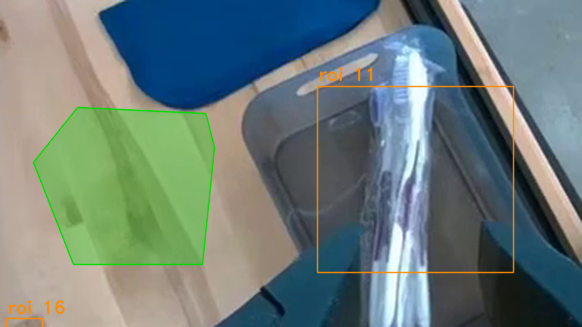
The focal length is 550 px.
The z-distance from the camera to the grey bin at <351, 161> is 38.7cm.
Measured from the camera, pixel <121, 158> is 40.3cm away.
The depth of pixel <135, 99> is 41.1cm.
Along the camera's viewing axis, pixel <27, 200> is 40.0cm out.
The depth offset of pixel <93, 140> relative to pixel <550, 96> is -82.6cm.
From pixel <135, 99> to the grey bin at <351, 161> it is 16.0cm.
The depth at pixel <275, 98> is 33.4cm.
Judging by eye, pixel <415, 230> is 32.5cm from the camera.
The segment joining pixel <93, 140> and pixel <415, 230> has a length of 23.3cm.
